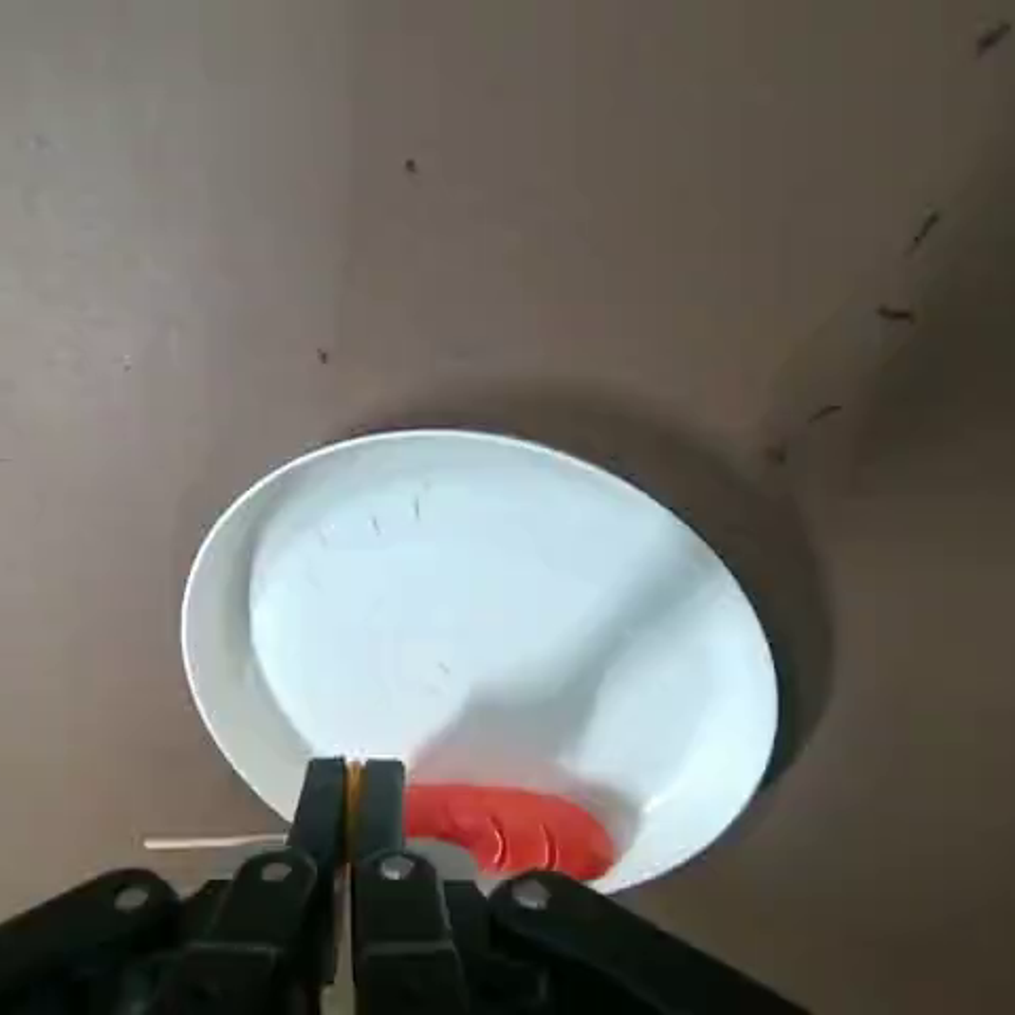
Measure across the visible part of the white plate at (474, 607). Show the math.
Actual size ≈ 17.9 cm
Opposite edges: (190, 579), (778, 715)
Apparent size = √((778 − 190)² + (715 − 579)²) = 604 px
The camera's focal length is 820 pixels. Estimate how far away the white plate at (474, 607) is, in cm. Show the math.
Depth = focal length × actual size ÷ apparent size = 820 × 17.9 ÷ 604 = 24.3 cm
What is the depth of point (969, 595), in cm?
21.7
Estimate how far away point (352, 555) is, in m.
0.256
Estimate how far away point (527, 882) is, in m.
0.105
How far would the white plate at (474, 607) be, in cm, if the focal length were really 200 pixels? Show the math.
Depth = focal length × actual size ÷ apparent size = 200 × 17.9 ÷ 604 = 5.9 cm
